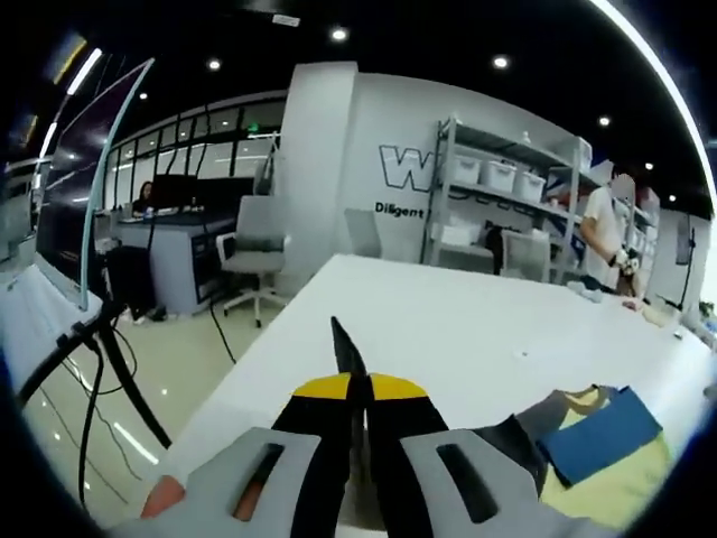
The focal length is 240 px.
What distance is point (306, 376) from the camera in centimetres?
28.4

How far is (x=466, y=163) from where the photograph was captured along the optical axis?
1.77 m

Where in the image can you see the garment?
(588, 448)

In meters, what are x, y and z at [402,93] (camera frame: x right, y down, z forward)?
(0.428, -1.943, 2.090)

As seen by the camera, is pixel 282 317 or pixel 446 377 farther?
pixel 282 317

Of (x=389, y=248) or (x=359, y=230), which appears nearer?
(x=359, y=230)

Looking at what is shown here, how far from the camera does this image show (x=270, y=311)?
6.024 ft

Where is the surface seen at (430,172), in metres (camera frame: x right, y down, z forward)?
(0.707, -1.029, 2.312)

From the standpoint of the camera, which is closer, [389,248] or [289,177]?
[289,177]

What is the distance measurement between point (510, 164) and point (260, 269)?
2811 mm

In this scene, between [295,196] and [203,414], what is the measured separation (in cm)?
222.6

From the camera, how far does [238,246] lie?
5.699ft

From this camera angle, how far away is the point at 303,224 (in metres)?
2.24

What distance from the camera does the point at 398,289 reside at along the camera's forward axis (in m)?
0.63

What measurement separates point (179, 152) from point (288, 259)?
3101mm

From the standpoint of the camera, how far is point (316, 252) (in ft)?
7.55

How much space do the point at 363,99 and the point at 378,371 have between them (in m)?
2.71

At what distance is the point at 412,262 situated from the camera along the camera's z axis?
2564mm
